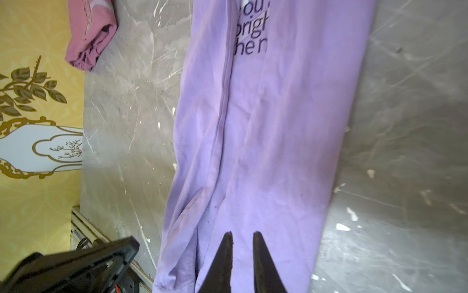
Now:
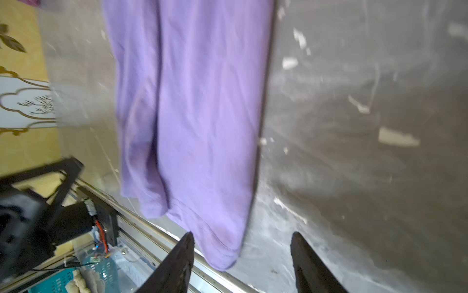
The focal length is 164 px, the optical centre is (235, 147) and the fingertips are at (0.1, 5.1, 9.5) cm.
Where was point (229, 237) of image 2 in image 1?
out of view
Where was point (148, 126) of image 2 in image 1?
[193, 228]
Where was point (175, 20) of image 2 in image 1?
[242, 156]
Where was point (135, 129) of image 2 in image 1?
[182, 231]
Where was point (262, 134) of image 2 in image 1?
[314, 272]
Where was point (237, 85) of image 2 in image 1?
[297, 230]
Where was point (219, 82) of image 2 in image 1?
[279, 221]
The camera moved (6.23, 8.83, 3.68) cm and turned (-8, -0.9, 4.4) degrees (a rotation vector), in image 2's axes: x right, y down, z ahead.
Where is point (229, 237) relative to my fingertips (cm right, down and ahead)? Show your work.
In image 1: out of view, so can't triangulate
Depth by eye ≈ 15.4 cm
Right of the camera ≈ -0.6 cm
Down from the camera ≈ 7.8 cm
Offset = (right, down, depth) − fingertips = (-0.6, 7.8, 15.4) − (0.1, 5.1, 9.5) = (-0.7, 2.7, 5.9) cm
Between the fingers? no
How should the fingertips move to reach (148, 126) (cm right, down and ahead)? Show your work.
In image 1: (193, 228)
Lens distortion: small, but non-square pixels can throw off triangulation
Depth by eye ≈ 18.4 cm
Right of the camera ≈ -9.7 cm
Down from the camera ≈ -2.1 cm
Offset = (right, down, depth) − fingertips = (-9.7, -2.1, 18.4) − (0.1, 5.1, 9.5) = (-9.8, -7.2, 8.9) cm
Between the fingers? no
